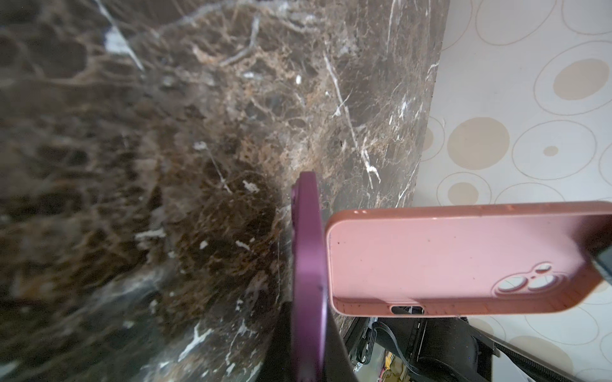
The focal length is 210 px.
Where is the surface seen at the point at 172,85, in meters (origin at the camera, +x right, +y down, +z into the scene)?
(-0.040, -0.030, 0.065)

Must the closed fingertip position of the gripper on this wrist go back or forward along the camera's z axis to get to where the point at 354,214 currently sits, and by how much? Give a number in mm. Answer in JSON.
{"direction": "forward", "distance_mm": 18}

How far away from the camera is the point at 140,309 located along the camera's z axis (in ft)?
0.236

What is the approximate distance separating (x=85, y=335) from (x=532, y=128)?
622mm

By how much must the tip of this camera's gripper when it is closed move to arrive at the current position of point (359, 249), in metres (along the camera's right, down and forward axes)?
(0.033, -0.019, 0.030)

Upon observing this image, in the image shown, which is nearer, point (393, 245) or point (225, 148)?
point (225, 148)

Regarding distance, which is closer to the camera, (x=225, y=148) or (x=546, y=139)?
(x=225, y=148)

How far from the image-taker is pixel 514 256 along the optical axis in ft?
0.393

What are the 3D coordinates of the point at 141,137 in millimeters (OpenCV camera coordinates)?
(-47, -14, 62)

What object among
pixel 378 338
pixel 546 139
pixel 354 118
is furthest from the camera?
pixel 546 139

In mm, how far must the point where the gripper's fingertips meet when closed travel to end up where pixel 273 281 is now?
39

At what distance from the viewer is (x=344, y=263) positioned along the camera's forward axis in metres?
0.131

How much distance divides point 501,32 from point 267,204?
549 millimetres

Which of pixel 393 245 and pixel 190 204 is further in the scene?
pixel 393 245

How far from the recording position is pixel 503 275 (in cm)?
12.8

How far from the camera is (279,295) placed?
13.7 centimetres

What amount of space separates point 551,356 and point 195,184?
2.692 ft

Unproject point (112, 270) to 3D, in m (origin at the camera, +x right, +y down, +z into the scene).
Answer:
(-0.056, 0.022, 0.063)

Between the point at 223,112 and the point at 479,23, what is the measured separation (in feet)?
1.823

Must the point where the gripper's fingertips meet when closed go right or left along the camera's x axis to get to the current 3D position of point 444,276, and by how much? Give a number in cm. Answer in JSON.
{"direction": "right", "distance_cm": 8.7}

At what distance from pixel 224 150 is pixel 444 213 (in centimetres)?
10.6

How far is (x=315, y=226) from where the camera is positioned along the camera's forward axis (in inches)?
2.48

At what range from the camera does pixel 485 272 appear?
0.127 metres

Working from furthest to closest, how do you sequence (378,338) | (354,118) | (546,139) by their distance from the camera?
(546,139) → (378,338) → (354,118)

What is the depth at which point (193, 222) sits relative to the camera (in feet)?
0.264

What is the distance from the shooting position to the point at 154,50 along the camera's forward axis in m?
0.060

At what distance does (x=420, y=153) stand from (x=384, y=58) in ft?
1.003
